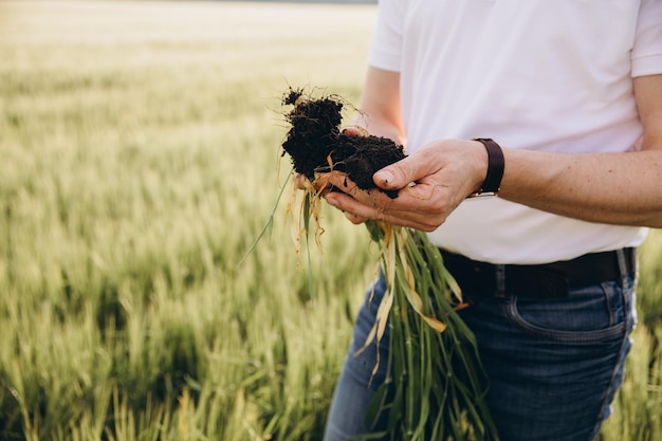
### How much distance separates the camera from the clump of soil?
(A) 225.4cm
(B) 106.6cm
(B)

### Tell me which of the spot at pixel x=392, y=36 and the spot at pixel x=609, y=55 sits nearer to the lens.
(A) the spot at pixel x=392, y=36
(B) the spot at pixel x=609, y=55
(B)

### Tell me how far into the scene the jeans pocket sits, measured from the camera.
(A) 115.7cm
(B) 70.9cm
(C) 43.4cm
(A)

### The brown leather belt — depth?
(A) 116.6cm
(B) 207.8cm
(A)

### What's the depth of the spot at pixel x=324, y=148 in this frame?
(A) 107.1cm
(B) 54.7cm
(A)

